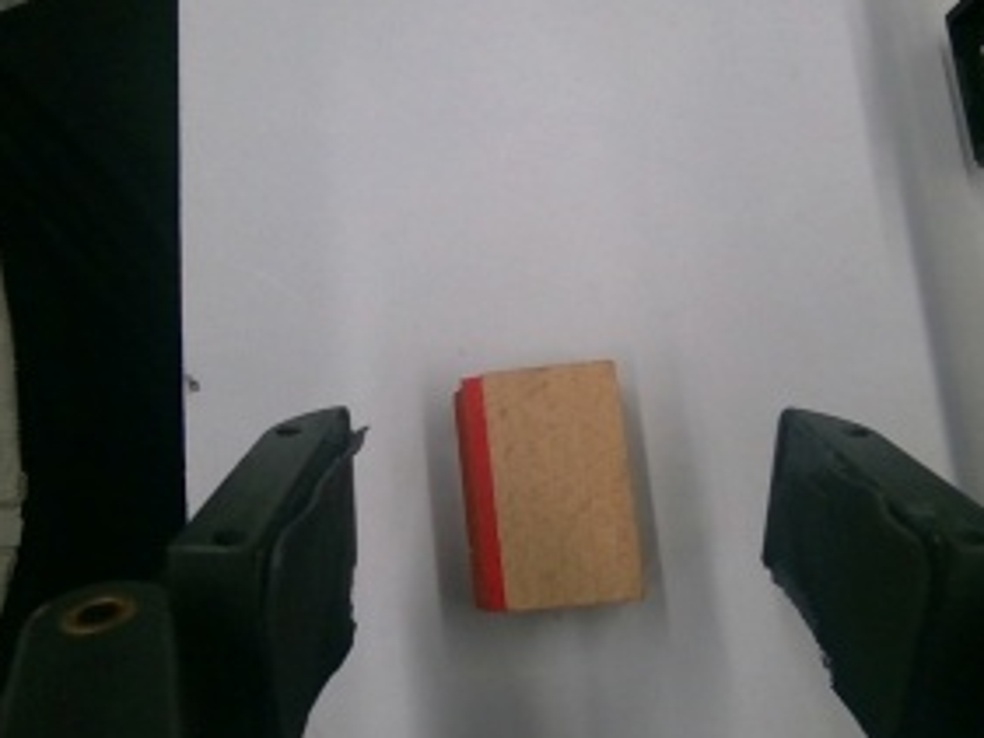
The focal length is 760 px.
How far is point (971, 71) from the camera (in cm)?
12.3
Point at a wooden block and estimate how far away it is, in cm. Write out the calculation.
Pixel: (541, 417)
Edges: (534, 368), (561, 608)
Size in the image = √((561 − 534)² + (608 − 368)²) = 242 px
True size ≈ 3.5 cm
Depth = focal length × true size ÷ size in the image = 760 × 3.5 ÷ 242 = 11.0 cm
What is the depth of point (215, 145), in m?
0.140
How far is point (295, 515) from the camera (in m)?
0.072
